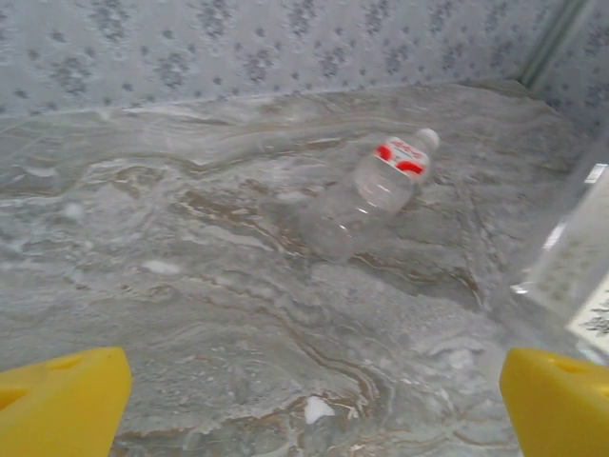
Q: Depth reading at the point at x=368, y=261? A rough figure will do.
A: 37 cm
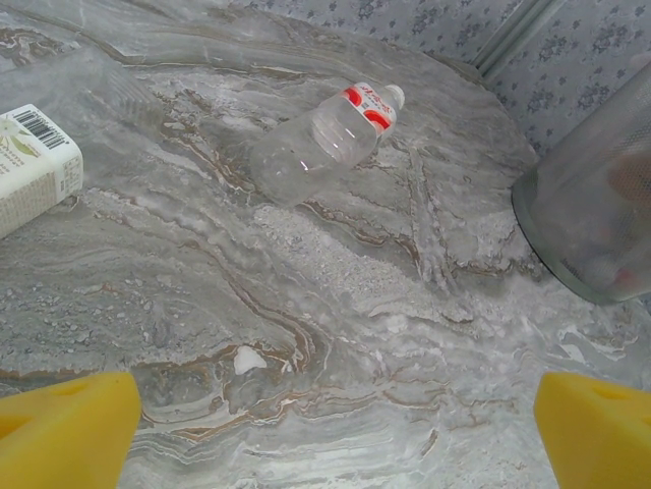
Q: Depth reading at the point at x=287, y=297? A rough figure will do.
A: 30 cm
